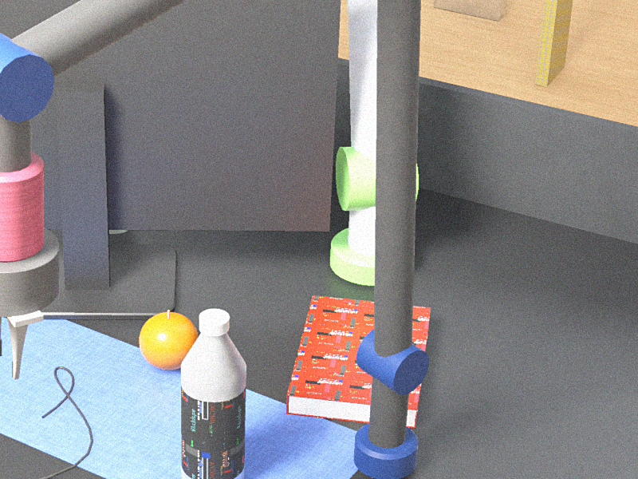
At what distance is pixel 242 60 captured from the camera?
6.107 ft

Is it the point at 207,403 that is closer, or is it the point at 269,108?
the point at 207,403

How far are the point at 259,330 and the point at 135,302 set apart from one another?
15.9 centimetres

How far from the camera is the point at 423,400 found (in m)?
1.82

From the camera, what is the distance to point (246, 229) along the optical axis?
77.80 inches

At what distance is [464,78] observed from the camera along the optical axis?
15.187 feet

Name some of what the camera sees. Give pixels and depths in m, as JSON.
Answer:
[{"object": "bottle", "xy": [213, 403], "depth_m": 1.599}]

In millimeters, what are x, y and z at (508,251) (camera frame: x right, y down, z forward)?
(253, 15, 2122)

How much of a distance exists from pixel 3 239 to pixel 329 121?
76.5 cm

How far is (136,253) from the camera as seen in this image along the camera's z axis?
2.06 m

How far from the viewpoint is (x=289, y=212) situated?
6.456 feet

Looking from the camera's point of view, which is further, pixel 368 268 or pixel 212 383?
pixel 368 268

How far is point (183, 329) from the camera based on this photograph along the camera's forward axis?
1.82 meters

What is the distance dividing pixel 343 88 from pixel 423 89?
4.86 inches

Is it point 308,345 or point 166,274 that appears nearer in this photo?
point 308,345

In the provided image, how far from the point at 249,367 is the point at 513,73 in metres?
2.96

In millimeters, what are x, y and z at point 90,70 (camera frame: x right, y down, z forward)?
(-267, -197, 1857)

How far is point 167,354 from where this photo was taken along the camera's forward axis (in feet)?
5.95
